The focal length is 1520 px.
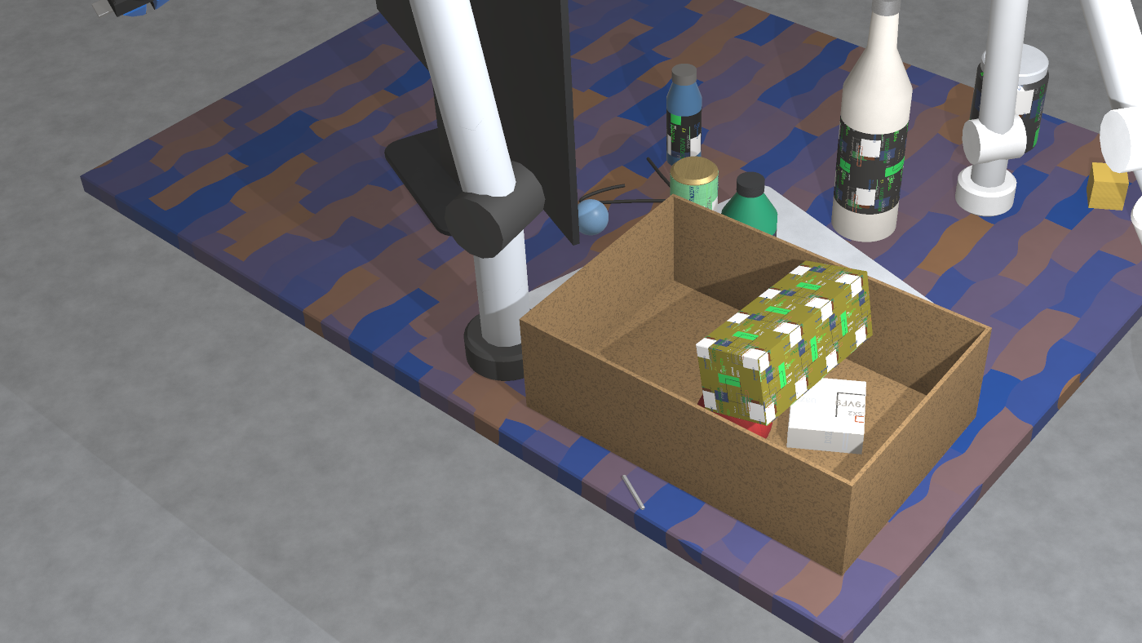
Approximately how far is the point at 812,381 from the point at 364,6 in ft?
9.673

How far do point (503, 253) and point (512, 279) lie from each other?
3.7cm

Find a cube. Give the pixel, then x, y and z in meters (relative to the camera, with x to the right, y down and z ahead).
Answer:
(1106,188), at (0.630, -0.157, 1.788)

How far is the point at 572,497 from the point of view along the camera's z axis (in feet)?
8.988

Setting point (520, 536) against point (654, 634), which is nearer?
point (654, 634)

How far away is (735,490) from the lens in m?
1.433

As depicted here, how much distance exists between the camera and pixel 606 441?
1528mm

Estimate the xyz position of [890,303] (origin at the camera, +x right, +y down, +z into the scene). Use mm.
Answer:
(322, -18, 1534)

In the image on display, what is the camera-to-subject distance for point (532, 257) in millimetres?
1783

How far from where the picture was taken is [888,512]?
1437mm

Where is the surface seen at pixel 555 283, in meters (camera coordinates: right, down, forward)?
(-0.018, -0.043, 1.741)

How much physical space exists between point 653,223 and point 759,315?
0.232 metres

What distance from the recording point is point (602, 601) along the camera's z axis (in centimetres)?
255.6

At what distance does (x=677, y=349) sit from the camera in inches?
64.62

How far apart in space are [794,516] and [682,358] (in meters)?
0.284

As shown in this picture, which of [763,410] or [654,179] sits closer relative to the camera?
[763,410]

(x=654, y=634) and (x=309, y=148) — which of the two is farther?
(x=654, y=634)

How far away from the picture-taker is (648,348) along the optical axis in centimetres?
164.5
